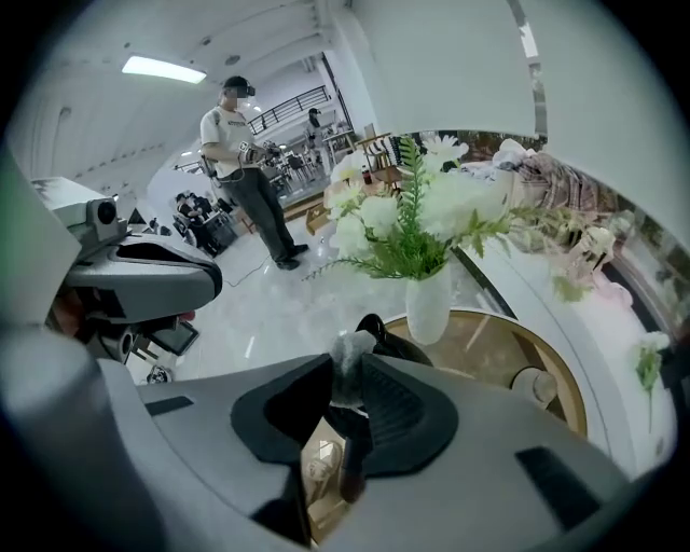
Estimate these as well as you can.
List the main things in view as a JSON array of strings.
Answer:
["gripper with dark jaws", "grey robot part with a camera-like lens", "white vase", "white flowers", "green leaves", "round table", "standing person with headset", "people in the background", "ceiling light", "shiny white floor"]
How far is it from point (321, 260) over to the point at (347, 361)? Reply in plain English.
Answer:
Taking depth into account, point (321, 260) and the point at (347, 361) are 1.50 metres apart.
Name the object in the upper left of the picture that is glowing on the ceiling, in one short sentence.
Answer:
It is a rectangular ceiling light.
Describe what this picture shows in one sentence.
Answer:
A fisheye view from a robot's gripper shows its dark jaws near a round table with a vase of flowers, while a person wearing a headset stands in a bright, white-floored room.
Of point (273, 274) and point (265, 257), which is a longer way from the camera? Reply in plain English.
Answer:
Comparing point (265, 257) and point (273, 274), the more distant object is point (265, 257).
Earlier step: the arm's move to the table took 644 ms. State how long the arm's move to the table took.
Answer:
644 ms
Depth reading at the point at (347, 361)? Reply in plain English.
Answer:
From the lens, the point at (347, 361) is about 0.10 metres away.
